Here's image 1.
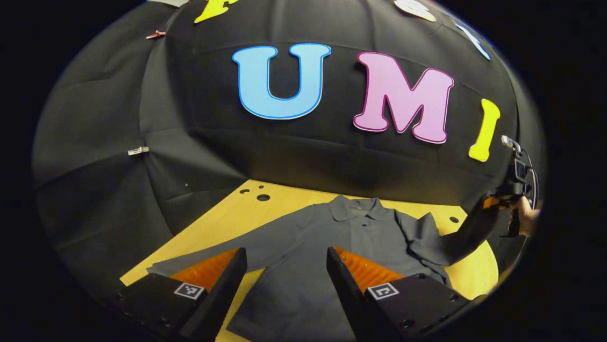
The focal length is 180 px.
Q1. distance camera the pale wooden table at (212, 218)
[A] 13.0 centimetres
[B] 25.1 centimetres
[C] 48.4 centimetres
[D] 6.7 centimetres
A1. C

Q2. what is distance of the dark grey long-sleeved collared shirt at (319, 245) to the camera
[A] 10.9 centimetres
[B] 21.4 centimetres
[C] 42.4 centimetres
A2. C

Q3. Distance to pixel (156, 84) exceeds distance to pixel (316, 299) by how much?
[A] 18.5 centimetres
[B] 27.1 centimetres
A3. A

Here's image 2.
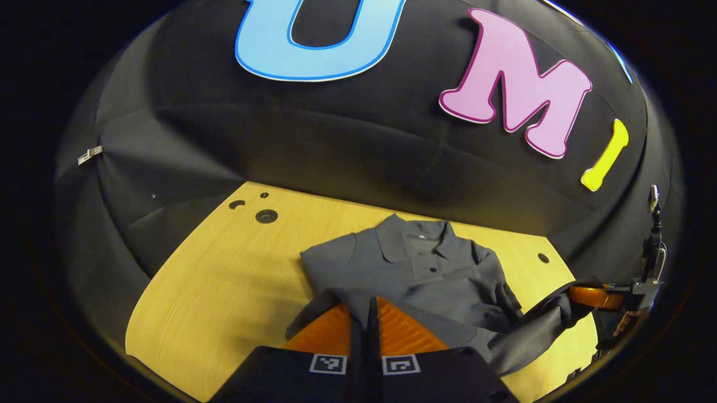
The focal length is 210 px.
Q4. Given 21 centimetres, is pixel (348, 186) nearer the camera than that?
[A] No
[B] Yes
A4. A

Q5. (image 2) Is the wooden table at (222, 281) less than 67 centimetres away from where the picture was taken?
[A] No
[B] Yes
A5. B

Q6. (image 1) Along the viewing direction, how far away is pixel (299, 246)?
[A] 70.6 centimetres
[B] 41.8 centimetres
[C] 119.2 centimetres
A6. B

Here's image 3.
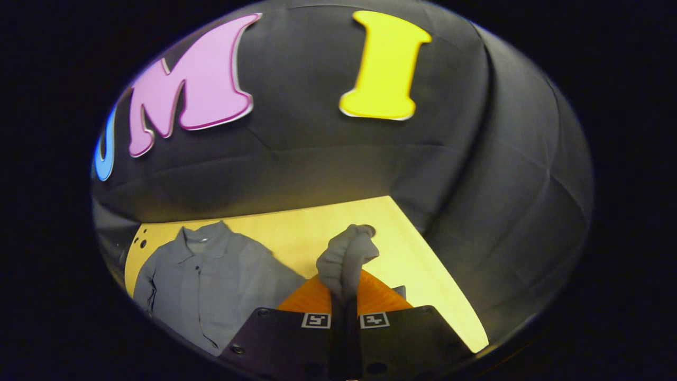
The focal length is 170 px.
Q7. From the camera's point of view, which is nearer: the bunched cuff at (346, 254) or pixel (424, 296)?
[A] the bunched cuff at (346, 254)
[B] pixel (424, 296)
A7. A

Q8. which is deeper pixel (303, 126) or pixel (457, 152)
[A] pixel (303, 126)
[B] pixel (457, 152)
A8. B

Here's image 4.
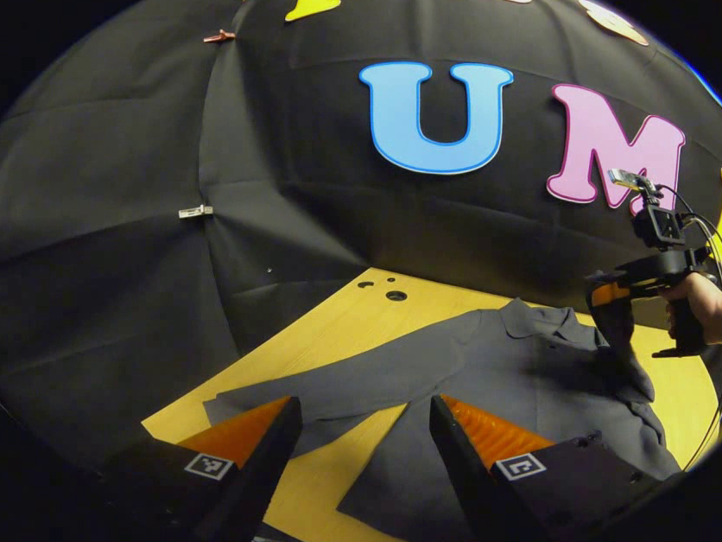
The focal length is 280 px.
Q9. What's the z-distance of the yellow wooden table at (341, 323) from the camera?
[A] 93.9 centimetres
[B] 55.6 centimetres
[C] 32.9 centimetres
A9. B

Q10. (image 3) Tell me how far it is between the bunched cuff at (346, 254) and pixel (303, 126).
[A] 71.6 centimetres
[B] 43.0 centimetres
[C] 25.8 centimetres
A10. C

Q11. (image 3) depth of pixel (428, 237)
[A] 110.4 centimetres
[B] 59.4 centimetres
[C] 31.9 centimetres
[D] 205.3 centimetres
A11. B

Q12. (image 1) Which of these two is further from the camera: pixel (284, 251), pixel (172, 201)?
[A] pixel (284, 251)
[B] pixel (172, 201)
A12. B

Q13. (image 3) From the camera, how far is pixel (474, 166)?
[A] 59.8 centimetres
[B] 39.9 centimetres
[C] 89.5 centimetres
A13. B

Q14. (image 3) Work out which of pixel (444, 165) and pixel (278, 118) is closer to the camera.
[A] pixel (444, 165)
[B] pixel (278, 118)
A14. B

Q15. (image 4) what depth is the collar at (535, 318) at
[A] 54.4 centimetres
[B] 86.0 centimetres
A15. A

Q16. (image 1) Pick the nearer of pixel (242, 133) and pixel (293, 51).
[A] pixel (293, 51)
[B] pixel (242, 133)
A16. A

